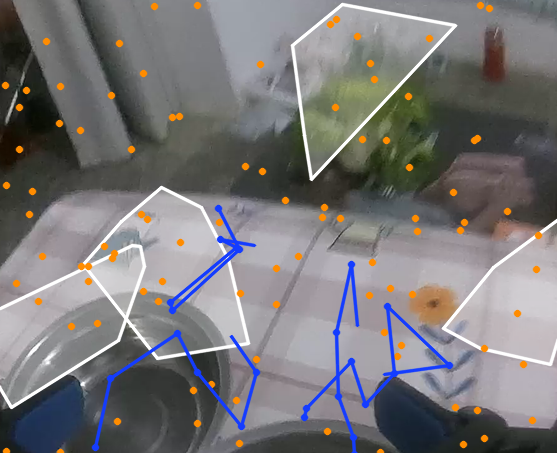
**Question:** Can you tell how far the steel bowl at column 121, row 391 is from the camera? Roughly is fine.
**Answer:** Seen from the camera, the steel bowl at column 121, row 391 lies at a depth of 30 cm.

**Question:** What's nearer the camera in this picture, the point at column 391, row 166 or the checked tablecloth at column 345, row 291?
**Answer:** Of the point at column 391, row 166 and the checked tablecloth at column 345, row 291, the one in front from the camera's view is the checked tablecloth at column 345, row 291.

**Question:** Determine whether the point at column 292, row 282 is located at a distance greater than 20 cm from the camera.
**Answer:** yes

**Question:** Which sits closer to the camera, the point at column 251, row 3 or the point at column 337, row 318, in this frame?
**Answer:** Between the point at column 251, row 3 and the point at column 337, row 318, the one closer to the camera is the point at column 337, row 318.

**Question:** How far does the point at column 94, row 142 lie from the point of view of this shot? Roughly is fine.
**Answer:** The camera sees the point at column 94, row 142 at a depth of 155 cm.

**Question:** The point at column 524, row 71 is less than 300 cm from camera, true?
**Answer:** yes

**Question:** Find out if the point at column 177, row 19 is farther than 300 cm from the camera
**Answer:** no

